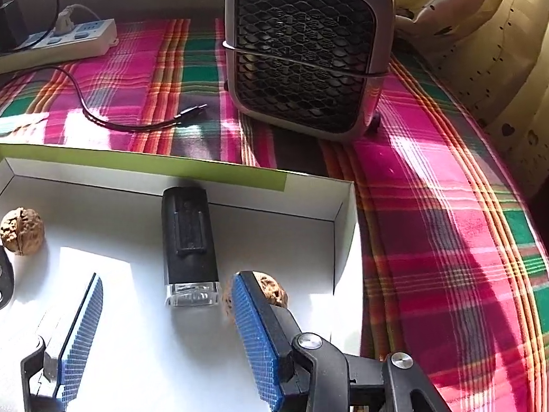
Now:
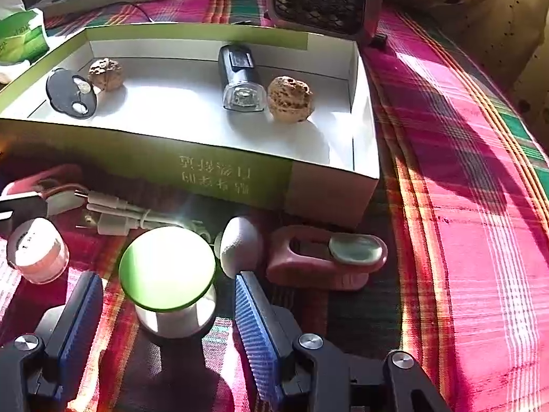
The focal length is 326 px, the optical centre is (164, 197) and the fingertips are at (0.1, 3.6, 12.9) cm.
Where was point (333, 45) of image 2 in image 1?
[319, 187]
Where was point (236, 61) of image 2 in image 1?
[184, 238]
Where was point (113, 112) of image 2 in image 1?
[34, 298]
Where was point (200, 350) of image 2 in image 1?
out of view
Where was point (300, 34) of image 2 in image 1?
[276, 172]
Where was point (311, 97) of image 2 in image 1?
[284, 294]
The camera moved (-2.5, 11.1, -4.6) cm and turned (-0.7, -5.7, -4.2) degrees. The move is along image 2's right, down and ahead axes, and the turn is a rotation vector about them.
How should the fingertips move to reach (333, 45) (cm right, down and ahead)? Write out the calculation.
In image 1: (319, 187)
Lens distortion: too large to triangulate
Depth ≈ 19.8 cm
Right of the camera ≈ 12.5 cm
Down from the camera ≈ -11.2 cm
Offset = (right, down, depth) - fingertips = (12.5, -11.2, 19.8) - (0.1, 3.6, 12.9) = (12.4, -14.8, 6.9) cm
If I closed now, would that point be between the fingertips? no
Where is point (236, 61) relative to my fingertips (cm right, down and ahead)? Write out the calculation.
In image 1: (184, 238)
Lens distortion: noticeable, but triangulation still works here
Corrected for the turn = (184, 238) rotated by (0.7, 5.7, 4.2) degrees = (214, 237)
Disparity in y = 237 - 61 = 176 px
Pixels from centre = 237 - 197 = 40 px
Depth = (focal length × move down - pixels from centre × move ahead) / disparity = (326 × 11.1 - 40 × (-4.6)) / 176 = (3618.6 - (-184)) / 176 = 3802.6 / 176 = 21.6 cm
Right of the camera ≈ 5.2 cm
Down from the camera ≈ -9.8 cm
Offset = (right, down, depth) - fingertips = (5.2, -9.8, 21.6) - (0.1, 3.6, 12.9) = (5.1, -13.4, 8.7) cm
If I closed now, would that point be between the fingertips? no
